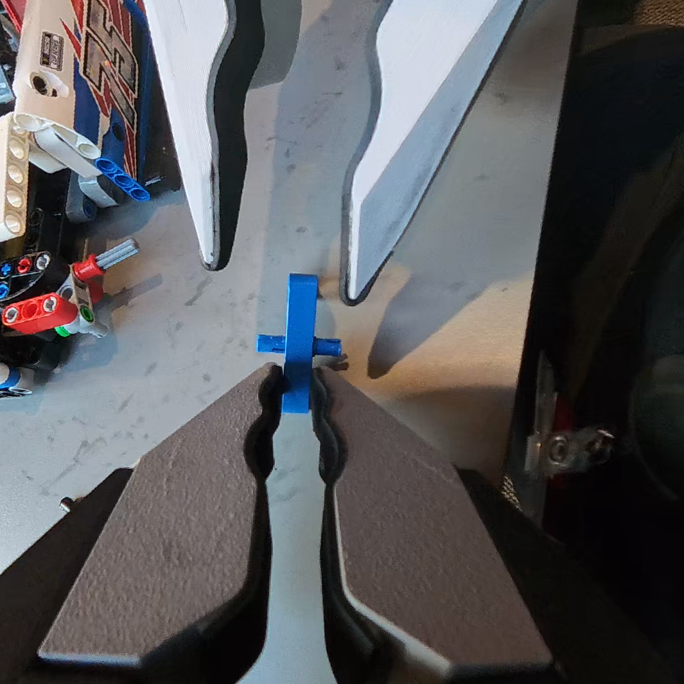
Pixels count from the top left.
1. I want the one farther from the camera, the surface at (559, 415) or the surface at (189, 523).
The surface at (559, 415)
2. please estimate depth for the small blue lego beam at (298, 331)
About 14.4 cm
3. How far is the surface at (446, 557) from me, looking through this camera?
About 7.5 cm
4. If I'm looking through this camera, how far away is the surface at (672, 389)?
About 10.1 cm
